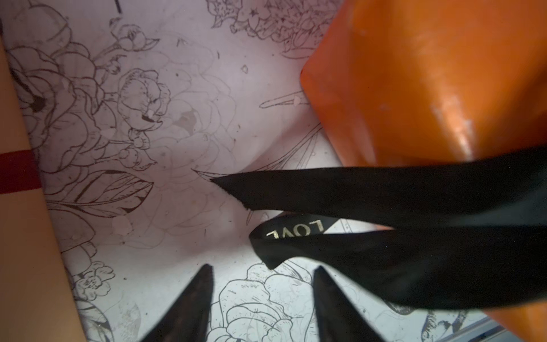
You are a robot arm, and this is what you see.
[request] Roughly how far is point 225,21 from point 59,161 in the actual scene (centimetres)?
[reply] 12.0
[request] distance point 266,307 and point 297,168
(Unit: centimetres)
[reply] 9.6
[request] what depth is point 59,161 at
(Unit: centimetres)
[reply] 10.7
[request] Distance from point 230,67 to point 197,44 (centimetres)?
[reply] 2.2
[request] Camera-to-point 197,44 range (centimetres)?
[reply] 11.1
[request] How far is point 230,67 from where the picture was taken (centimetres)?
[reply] 11.5
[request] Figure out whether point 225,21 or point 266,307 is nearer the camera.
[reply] point 225,21
